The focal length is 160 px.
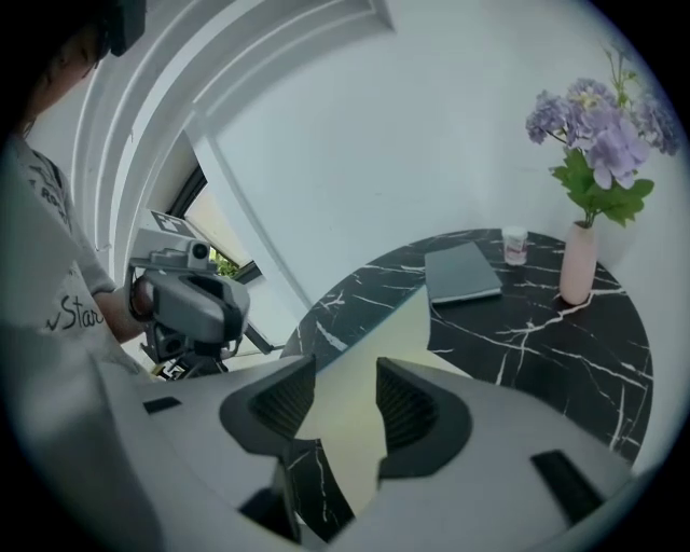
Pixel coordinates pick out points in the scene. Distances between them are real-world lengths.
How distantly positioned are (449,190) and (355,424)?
768mm

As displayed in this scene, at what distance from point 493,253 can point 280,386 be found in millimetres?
497

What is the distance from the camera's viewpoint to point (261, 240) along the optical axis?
26.94 inches

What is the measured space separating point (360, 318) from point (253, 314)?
1425 millimetres

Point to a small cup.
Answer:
(516, 245)

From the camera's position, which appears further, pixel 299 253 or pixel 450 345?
pixel 299 253

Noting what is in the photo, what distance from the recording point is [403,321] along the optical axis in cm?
31.6

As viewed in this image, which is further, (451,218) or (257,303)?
(257,303)

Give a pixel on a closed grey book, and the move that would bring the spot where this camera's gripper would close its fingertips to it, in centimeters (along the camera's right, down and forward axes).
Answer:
(460, 272), offset (26.2, -6.2, 21.7)

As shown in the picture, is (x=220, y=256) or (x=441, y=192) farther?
(x=220, y=256)

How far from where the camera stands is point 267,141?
51.6 centimetres

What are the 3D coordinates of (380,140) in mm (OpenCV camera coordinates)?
(118, -505, 492)

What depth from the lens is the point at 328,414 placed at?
216 millimetres

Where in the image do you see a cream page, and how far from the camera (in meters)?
(357,371), 0.267 meters

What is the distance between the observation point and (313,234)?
0.69 metres

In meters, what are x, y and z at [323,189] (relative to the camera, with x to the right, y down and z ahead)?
(-0.097, -0.349, 0.597)

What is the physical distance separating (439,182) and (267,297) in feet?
4.55

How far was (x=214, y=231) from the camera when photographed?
120.8 centimetres

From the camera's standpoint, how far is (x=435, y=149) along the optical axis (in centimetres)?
47.8

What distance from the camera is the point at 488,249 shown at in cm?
35.6
